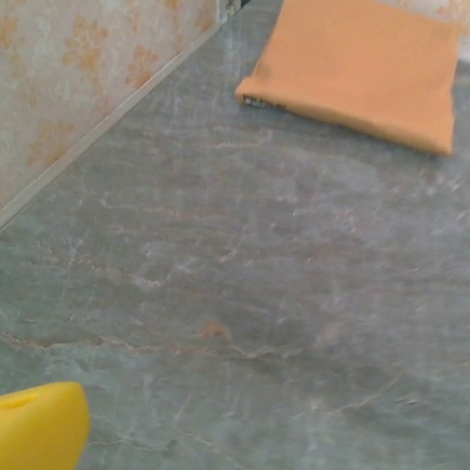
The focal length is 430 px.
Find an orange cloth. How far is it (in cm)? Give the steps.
Position in the image: (353, 62)
Edges: (269, 39), (450, 88)
Size in pixels = sqrt((450 - 269)^2 + (88 - 39)^2) = 188 px
Real size: about 19.0 cm
Distance = focal length * real size / size in pixels = 430 * 19.0 / 188 = 43.5 cm
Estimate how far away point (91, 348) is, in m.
0.26
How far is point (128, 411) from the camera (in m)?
0.24
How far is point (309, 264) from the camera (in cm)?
31.7
